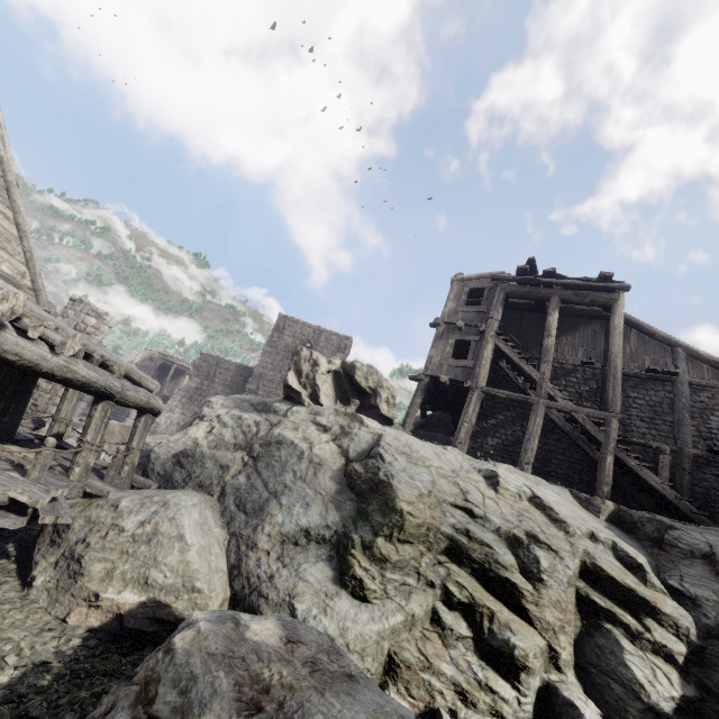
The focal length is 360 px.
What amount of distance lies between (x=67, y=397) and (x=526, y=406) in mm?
16710

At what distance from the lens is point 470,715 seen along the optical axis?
5.94 meters

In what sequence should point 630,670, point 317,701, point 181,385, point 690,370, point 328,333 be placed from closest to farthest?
point 317,701 < point 630,670 < point 690,370 < point 328,333 < point 181,385

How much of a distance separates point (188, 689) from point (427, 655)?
5.55 metres

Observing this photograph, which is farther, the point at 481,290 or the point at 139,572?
the point at 481,290

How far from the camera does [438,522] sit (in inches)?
310

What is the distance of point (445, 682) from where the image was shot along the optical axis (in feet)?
20.2

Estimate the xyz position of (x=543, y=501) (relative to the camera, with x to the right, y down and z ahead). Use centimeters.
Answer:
(451, 349, 882)

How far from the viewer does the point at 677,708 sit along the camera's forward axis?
20.3 feet

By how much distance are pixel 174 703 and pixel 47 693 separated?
4582mm

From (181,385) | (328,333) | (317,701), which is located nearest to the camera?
(317,701)

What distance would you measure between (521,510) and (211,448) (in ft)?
29.8

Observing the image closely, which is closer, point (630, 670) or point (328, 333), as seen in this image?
point (630, 670)

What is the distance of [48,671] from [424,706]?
5.76 metres

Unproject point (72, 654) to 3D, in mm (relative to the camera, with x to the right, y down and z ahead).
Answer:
(-4432, 4553, 5551)

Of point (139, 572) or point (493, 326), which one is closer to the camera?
point (139, 572)

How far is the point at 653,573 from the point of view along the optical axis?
7641 millimetres

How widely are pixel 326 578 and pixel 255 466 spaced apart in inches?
154

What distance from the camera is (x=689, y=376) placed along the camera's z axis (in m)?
14.2

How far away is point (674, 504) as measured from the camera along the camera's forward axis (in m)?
11.0

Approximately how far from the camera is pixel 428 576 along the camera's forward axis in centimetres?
721

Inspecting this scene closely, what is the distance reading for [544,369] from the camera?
14008 mm

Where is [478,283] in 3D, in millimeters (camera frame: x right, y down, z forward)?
(5574, -3566, 16906)
